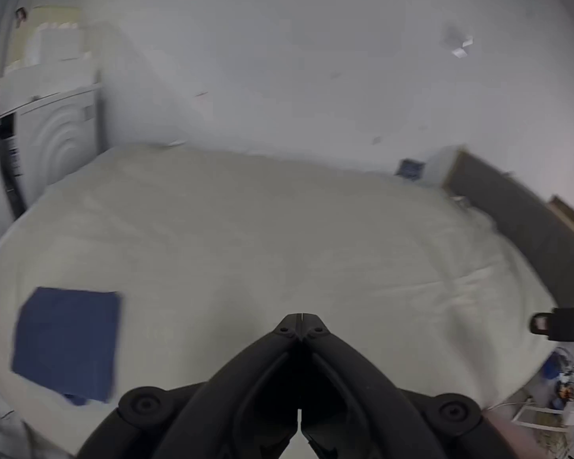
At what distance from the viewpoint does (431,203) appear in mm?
977

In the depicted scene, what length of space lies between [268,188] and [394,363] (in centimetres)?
65.1

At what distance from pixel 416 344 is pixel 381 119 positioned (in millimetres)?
1132

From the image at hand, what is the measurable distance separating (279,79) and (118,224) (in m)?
0.938

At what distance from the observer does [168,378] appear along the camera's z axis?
0.831ft

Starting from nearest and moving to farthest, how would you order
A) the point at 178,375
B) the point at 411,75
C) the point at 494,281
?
1. the point at 178,375
2. the point at 494,281
3. the point at 411,75

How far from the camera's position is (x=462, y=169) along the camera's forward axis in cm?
106.1

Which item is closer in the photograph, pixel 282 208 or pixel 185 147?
pixel 282 208

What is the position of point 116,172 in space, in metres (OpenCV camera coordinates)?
(-0.656, -0.208, 0.684)

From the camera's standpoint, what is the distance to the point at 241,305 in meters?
0.389

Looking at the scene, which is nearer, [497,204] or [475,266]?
[475,266]

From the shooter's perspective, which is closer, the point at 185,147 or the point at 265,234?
the point at 265,234

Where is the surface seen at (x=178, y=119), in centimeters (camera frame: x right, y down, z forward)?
(-58.2, -56.9, 100.9)

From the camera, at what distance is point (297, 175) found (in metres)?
0.939

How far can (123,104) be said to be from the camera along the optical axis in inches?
35.73

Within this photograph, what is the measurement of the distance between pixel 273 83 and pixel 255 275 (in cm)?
94.6

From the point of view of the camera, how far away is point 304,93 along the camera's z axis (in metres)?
0.984

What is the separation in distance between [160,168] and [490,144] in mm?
2089

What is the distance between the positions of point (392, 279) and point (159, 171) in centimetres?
85.4

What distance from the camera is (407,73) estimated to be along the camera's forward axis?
0.905 meters

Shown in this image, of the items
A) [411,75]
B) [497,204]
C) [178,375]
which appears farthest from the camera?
[411,75]

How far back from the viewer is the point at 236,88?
3.112ft

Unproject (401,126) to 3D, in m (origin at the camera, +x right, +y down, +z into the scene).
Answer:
(0.656, -0.596, 1.088)
